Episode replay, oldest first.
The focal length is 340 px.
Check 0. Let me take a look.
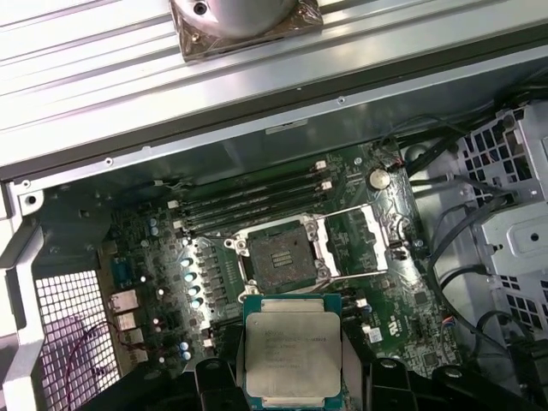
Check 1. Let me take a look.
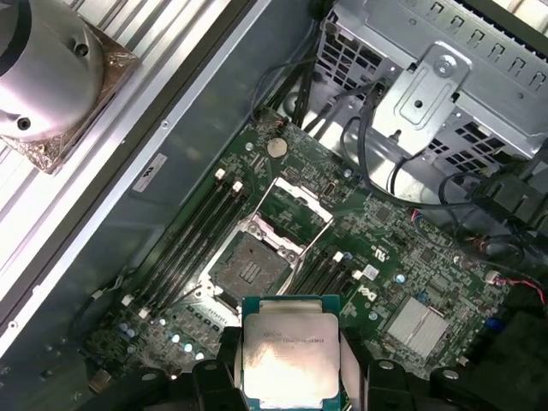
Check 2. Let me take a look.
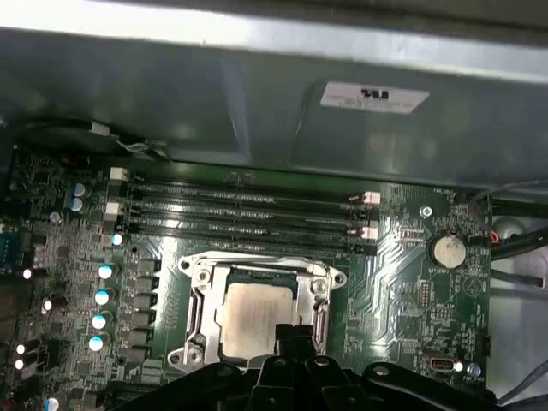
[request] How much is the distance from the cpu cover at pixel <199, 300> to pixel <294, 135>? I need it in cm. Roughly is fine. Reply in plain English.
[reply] They're about 11cm apart.
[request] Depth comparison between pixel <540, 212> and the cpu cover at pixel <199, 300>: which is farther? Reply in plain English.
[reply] Pixel <540, 212> is deeper.
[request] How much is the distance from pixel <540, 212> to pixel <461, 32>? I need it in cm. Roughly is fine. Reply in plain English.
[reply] Just about 22cm.
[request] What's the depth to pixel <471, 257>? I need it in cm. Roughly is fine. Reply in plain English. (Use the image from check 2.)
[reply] That's 21cm.
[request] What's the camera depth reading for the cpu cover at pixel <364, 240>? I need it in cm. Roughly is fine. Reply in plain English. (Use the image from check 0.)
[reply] About 34cm from the camera.
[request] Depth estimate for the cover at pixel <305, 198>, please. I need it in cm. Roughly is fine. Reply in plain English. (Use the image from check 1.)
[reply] Depth: 33cm.
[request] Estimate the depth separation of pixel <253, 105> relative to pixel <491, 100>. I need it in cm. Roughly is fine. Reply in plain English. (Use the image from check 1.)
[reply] That's about 6cm.
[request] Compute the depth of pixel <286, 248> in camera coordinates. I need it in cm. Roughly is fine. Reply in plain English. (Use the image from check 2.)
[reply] Roughly 21cm.
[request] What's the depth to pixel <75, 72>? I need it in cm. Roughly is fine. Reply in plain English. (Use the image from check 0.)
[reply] Around 38cm.
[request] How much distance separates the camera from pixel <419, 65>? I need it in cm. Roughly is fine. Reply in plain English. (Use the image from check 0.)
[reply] Close to 19cm.
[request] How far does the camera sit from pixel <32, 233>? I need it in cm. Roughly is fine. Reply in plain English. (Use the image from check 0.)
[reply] About 21cm from the camera.
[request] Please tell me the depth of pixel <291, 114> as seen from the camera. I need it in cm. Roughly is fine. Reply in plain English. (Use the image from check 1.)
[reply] The camera is 36cm from pixel <291, 114>.
